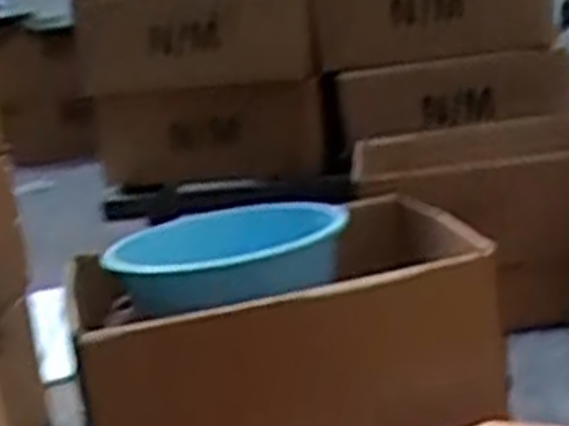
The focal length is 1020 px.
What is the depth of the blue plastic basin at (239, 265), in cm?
172.9
